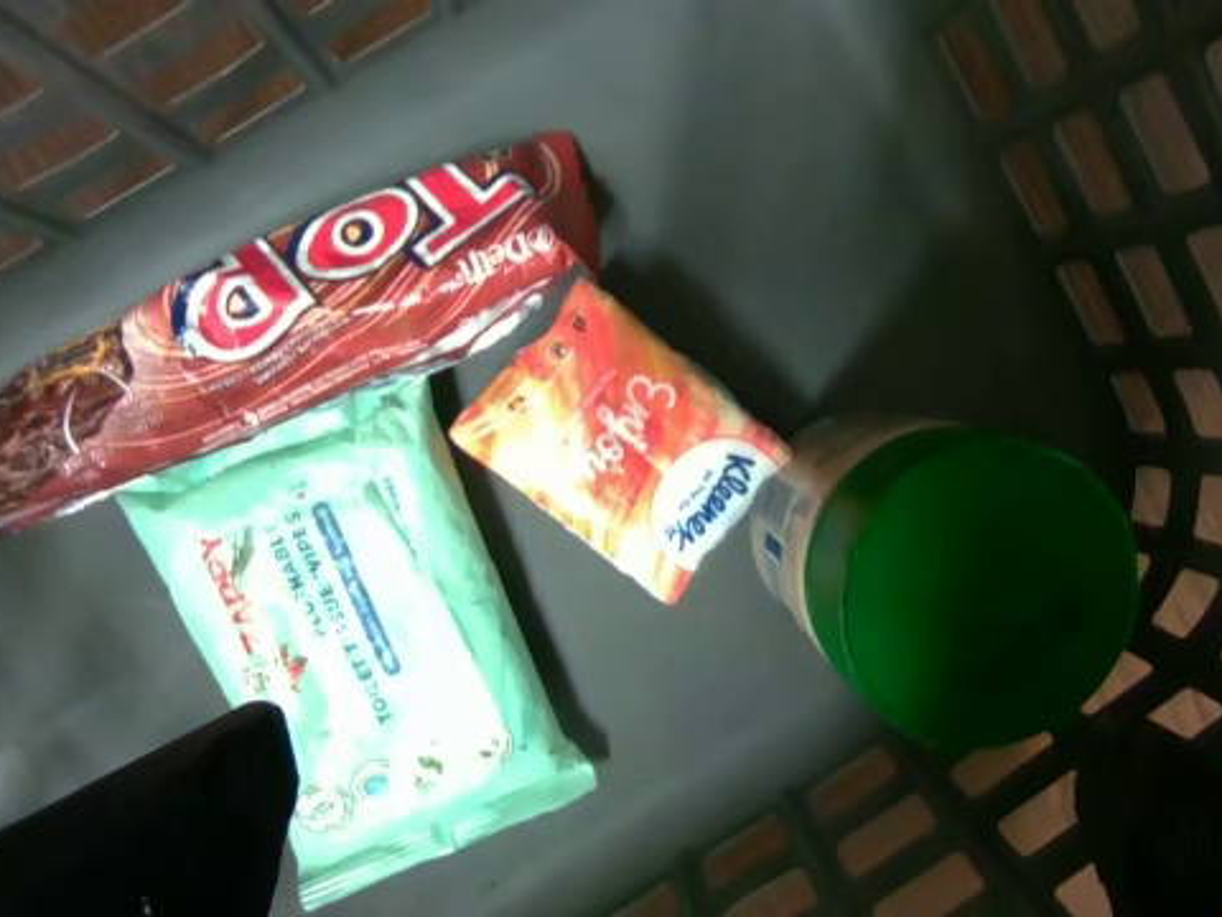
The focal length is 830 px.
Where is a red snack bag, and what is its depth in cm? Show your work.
Location: (383, 289)
Opposite edges: (196, 273), (259, 429)
Apparent span = √((259 - 196)² + (429 - 273)²) = 168 px
Actual span ≈ 4.0 cm
Depth = focal length · actual span / apparent span = 830 · 4.0 / 168 = 19.8 cm
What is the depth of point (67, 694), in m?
0.228
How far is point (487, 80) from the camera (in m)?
0.217
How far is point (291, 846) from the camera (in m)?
0.236
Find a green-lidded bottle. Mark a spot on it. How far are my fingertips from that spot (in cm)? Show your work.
Where the fingertips would meet: at (671, 752), depth ≈ 9.5 cm
Green-lidded bottle: at (943, 536), depth ≈ 16.5 cm
Ahead = object depth - fingertip depth = 16.5 - 9.5 = 7.0 cm
Right of the fingertips ≈ 5.4 cm
Down from the fingertips ≈ -1.8 cm
Straight-line distance = √(ahead² + right² + down²) = √(7.0² + 5.4² + (-1.8)²) = 9.0 cm
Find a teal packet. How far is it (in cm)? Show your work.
Location: (309, 536)
Opposite edges: (268, 432), (449, 850)
Apparent span = √((449 - 268)² + (850 - 432)²) = 456 px
Actual span ≈ 12.5 cm
Depth = focal length · actual span / apparent span = 830 · 12.5 / 456 = 22.8 cm
